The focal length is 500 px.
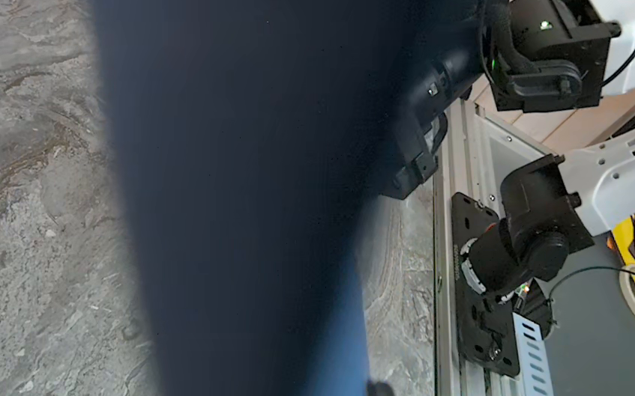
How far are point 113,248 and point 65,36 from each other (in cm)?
20.5

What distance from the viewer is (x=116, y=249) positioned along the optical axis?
1.273ft

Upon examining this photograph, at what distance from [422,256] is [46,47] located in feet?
1.30

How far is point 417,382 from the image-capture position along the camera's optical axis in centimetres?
44.8

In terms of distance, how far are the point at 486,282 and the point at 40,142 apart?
1.376 ft

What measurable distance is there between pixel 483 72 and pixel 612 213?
0.20m

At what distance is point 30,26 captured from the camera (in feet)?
1.49

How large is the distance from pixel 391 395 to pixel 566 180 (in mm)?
419

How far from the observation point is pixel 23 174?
1.262 ft

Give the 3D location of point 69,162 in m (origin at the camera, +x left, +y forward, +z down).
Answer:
(0.187, 0.406, -0.028)

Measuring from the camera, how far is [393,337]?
0.46 m

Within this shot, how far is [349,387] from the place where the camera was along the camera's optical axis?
0.28 metres

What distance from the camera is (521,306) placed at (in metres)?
0.56

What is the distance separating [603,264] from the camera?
0.68 m

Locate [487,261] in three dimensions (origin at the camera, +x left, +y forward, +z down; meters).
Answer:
(-0.176, 0.515, 0.059)

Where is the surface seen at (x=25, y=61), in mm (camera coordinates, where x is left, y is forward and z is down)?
(240, 434, -110)

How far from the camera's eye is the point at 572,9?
32.9 centimetres

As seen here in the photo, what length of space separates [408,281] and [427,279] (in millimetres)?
27
